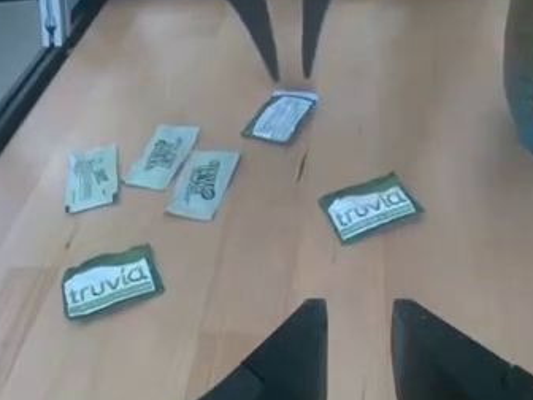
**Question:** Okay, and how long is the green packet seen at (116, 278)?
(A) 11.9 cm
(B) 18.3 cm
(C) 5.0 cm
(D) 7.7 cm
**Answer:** C

